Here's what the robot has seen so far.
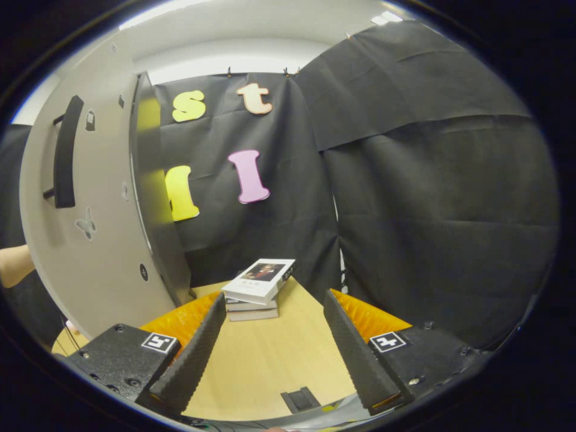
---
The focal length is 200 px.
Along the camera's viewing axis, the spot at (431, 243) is 55.3 centimetres out.
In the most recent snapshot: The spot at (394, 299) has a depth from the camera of 73.0 centimetres.
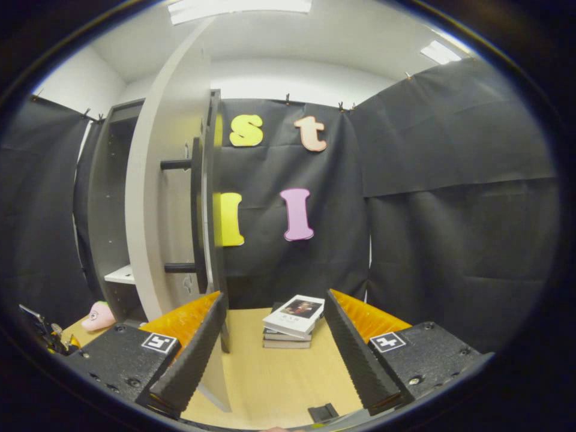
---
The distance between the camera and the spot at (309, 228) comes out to 96.8 centimetres.
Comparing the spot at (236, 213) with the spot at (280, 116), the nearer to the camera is the spot at (236, 213).
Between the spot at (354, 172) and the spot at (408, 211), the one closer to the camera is the spot at (408, 211).
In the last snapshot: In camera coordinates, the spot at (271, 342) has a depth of 52.5 centimetres.
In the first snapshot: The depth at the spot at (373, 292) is 85.1 centimetres.
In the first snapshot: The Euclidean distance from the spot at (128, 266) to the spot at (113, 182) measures 17.8 centimetres.
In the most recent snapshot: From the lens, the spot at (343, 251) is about 99.1 centimetres away.
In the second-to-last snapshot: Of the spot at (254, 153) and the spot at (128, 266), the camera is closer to the spot at (128, 266).
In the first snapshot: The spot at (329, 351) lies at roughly 35.3 centimetres from the camera.
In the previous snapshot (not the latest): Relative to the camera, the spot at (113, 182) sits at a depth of 23.4 centimetres.
